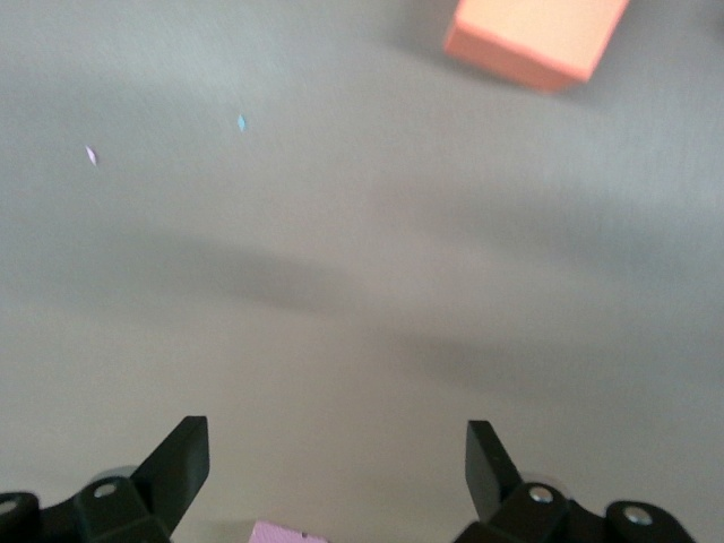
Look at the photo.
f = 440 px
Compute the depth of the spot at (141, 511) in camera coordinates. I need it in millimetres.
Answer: 94 millimetres
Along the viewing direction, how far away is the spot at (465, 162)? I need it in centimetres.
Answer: 25.6 centimetres
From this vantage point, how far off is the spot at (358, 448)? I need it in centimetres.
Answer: 32.1 centimetres
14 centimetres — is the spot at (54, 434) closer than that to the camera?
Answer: no
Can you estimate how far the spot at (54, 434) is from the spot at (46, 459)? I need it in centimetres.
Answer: 2.7 centimetres
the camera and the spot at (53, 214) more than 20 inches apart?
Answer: no
